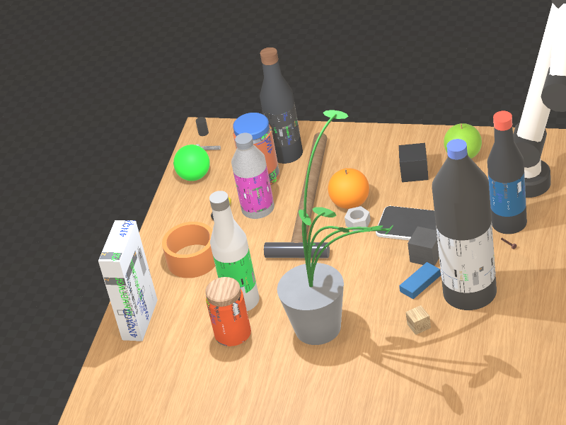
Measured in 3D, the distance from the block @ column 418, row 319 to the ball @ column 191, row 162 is 0.57 m.
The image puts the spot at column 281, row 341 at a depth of 2.56 m.
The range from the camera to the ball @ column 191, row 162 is 2.85 m.
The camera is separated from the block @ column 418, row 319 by 2.51 m.
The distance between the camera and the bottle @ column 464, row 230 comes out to 2.44 m.
